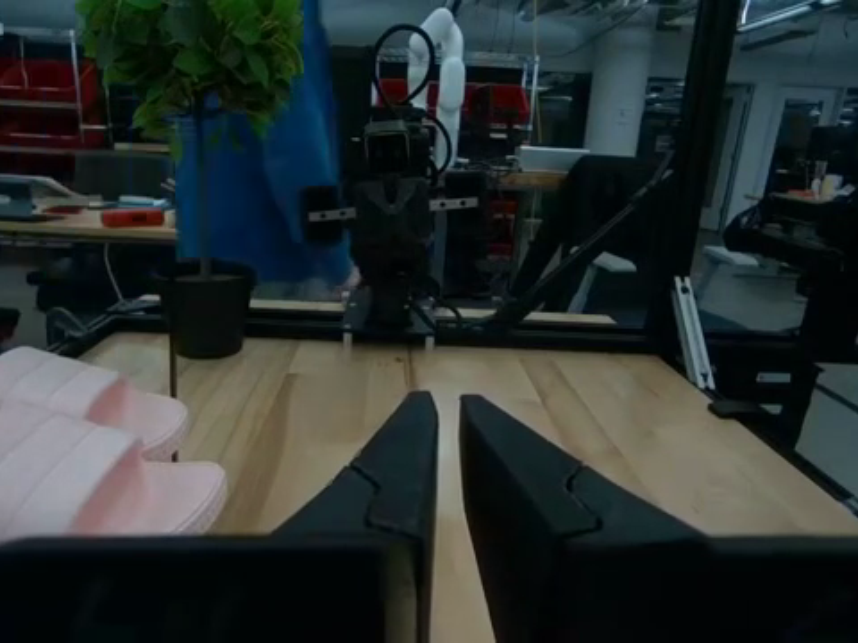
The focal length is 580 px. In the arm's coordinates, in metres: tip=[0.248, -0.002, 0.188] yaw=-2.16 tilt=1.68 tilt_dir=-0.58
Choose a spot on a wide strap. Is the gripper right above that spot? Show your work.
Wide strap: at (9, 484)
Going straight down, the gripper lands: below the image
Error right in the image: about -0.182 m
Error up in the image: about 0.137 m
Image right, in the arm's axes = (cos(yaw), sin(yaw)) = (cos(-2.16), sin(-2.16)) = (-0.556, -0.831)
Image up, in the arm's axes = (-sin(yaw), cos(yaw)) = (0.831, -0.556)
Move = error right * image right + error up * image up = -0.182 * (-0.556, -0.831) + 0.137 * (0.831, -0.556) = (0.215, 0.075) m
New position = tip + move = (0.248, -0.002) + (0.215, 0.075) = (0.463, 0.073) m
Distance to move = sqrt(0.215^2 + 0.075^2) = 0.228 m
Lined up (within 0.02 m)? 0.228 >= 0.02, so no
